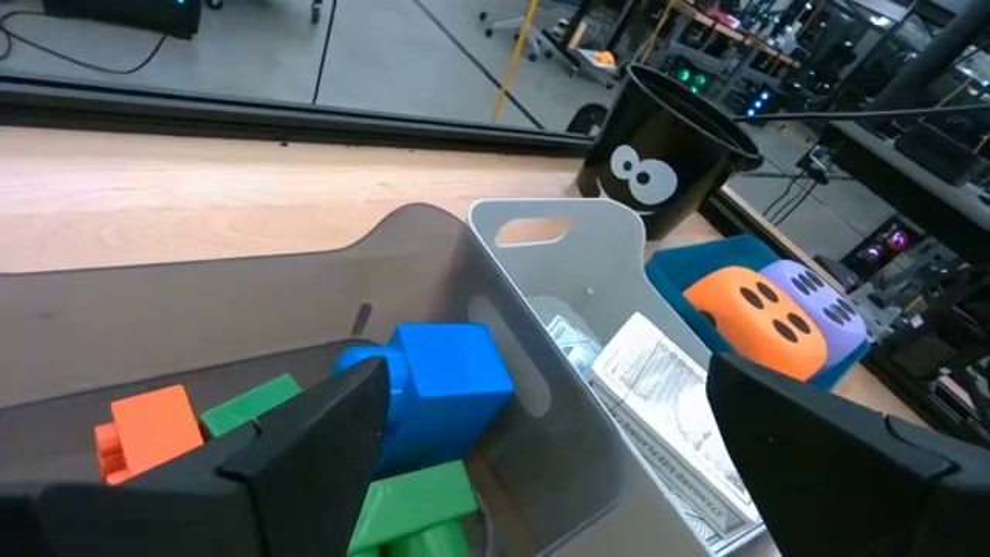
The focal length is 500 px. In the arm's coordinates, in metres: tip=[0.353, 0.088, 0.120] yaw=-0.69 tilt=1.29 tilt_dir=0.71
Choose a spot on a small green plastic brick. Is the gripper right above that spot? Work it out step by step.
Small green plastic brick: at (418, 500)
Spot straight below the gripper: (395, 535)
Offset right in the picture ≈ 0.006 m
Offset up in the picture ≈ 0.011 m
Picture right, in the arm's axes = (cos(yaw), sin(yaw)) = (cos(-0.69), sin(-0.69)) = (0.771, -0.637)
Picture up, in the arm's axes = (-sin(yaw), cos(yaw)) = (0.637, 0.771)
Move = offset right × picture right + offset up × picture up = 0.006 × (0.771, -0.637) + 0.011 × (0.637, 0.771) = (0.012, 0.005) m
Goal = tip + move = (0.353, 0.088) + (0.012, 0.005) = (0.365, 0.093) m
Length of the move = √(0.012² + 0.005²) = 0.013 m
Lined up (within 0.02 m)? 0.013 < 0.02, so yes
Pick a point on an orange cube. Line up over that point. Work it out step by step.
Orange cube: at (747, 308)
Spot straight below the gripper: (395, 535)
Offset right in the picture ≈ 0.168 m
Offset up in the picture ≈ 0.140 m
Picture right, in the arm's axes = (cos(yaw), sin(yaw)) = (cos(-0.69), sin(-0.69)) = (0.771, -0.637)
Picture up, in the arm's axes = (-sin(yaw), cos(yaw)) = (0.637, 0.771)
Move = offset right × picture right + offset up × picture up = 0.168 × (0.771, -0.637) + 0.140 × (0.637, 0.771) = (0.219, 0.001) m
Goal = tip + move = (0.353, 0.088) + (0.219, 0.001) = (0.572, 0.089) m
Length of the move = √(0.219² + 0.001²) = 0.219 m
Already lined up (within 0.02 m)? 0.219 ≥ 0.02, so no
